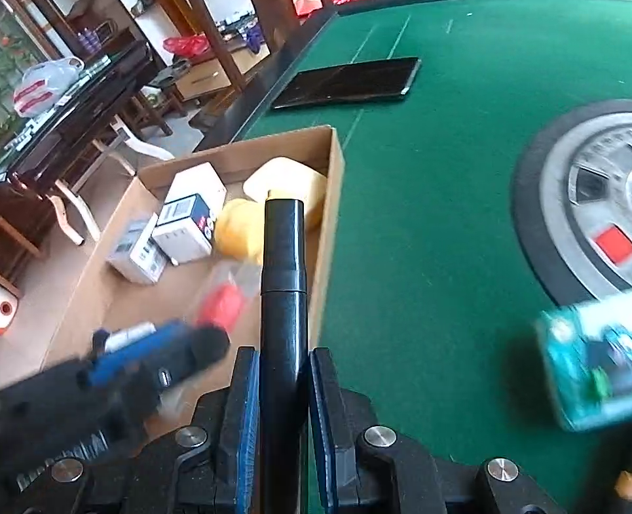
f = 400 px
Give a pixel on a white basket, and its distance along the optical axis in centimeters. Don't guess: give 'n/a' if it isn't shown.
n/a

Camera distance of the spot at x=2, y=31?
Maybe 194.6cm.

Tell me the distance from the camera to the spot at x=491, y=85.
That's 31.2cm.

